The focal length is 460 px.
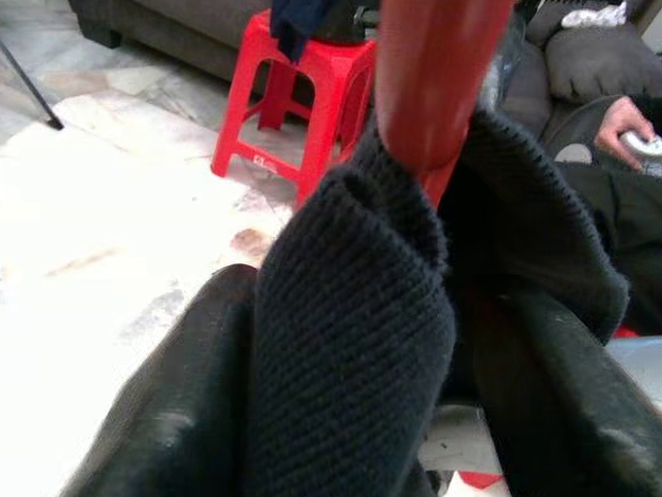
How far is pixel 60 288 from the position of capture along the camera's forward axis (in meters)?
0.85

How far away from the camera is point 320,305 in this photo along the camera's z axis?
58 millimetres

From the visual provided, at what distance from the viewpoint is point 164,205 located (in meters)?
1.05

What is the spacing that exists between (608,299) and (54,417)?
2.753 feet

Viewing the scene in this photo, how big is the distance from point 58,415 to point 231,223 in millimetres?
525

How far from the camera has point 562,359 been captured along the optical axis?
0.205ft

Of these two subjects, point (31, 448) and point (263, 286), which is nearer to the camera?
point (263, 286)

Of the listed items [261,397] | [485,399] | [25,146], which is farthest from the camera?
[25,146]

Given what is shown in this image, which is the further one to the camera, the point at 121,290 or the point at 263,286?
the point at 121,290

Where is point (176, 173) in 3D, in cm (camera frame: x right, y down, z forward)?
(-38.2, -18.6, 112.8)

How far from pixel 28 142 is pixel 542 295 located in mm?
1247

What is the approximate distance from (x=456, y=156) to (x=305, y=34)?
96.3 cm

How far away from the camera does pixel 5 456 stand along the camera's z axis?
661mm

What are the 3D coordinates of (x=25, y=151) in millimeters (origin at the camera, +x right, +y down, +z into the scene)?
(-693, -219, 1030)

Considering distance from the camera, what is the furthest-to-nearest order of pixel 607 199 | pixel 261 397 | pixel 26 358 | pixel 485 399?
pixel 26 358 > pixel 607 199 > pixel 485 399 > pixel 261 397

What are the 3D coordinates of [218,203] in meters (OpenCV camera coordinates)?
(-0.273, -0.109, 1.107)

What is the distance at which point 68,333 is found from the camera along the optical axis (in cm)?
80.5

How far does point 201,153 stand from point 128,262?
1.332ft

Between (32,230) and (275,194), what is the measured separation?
0.55 metres

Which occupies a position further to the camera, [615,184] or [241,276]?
[615,184]

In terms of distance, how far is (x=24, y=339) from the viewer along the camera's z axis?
0.78 meters

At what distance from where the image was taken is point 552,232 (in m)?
0.08

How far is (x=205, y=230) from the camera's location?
40.85 inches
